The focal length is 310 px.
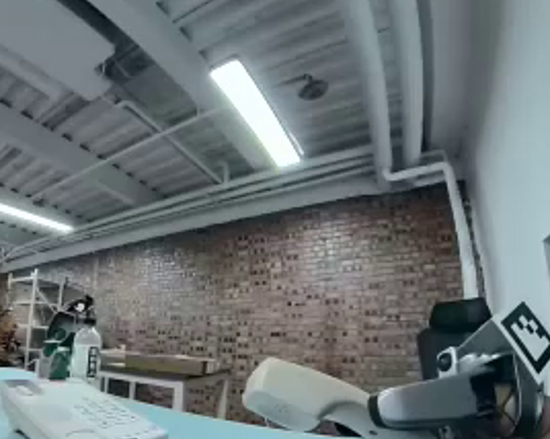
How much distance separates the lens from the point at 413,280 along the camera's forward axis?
321.4 cm

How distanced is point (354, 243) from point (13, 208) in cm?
388.6

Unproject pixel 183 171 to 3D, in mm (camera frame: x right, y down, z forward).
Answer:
(-1049, -604, 3662)

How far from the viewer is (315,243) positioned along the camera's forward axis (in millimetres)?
3580

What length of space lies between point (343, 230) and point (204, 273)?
5.543 feet

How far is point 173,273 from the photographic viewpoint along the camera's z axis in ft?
12.624

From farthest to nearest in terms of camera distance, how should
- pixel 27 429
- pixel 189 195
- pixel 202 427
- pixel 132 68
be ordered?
pixel 189 195
pixel 132 68
pixel 202 427
pixel 27 429

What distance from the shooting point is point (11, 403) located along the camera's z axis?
0.764ft

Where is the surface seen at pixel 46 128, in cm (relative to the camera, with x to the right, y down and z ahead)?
(-210.2, -102.1, 247.7)

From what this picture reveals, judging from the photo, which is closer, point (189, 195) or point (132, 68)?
point (132, 68)

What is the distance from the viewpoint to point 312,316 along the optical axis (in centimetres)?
327.9

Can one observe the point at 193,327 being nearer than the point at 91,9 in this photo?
No

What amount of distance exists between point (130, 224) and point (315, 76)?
289.3 centimetres

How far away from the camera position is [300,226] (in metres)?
3.682

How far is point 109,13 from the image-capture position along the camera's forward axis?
1.411m

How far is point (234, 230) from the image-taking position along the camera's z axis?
3870 millimetres

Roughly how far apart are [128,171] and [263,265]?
1.969 m

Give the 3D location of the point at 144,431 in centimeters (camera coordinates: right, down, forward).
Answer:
(-14.8, 27.1, 31.0)

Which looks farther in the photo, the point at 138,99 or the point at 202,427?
the point at 138,99

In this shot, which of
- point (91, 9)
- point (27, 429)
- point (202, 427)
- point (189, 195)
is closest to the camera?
point (27, 429)

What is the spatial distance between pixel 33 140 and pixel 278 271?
288.8cm

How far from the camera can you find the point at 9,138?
211.3 centimetres

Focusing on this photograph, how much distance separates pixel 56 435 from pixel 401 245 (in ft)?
11.489
